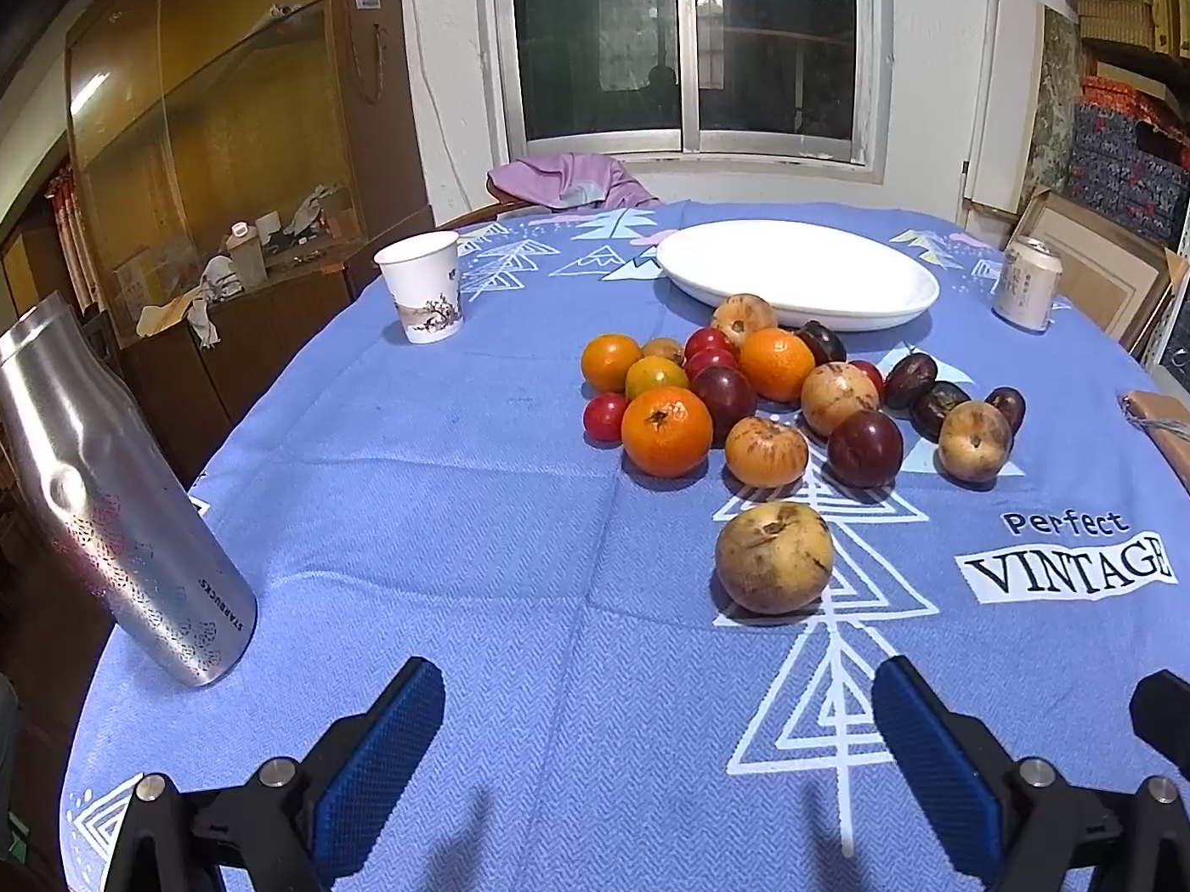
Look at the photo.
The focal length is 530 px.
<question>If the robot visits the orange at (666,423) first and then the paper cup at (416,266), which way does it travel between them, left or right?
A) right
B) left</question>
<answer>B</answer>
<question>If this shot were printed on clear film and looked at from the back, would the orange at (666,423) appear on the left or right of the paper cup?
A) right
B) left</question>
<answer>B</answer>
